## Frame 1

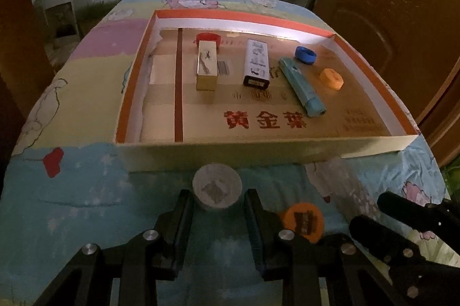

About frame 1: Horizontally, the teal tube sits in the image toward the right.
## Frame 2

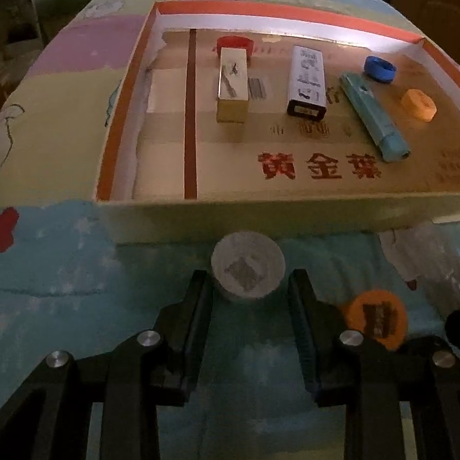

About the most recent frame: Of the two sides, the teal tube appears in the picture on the right.
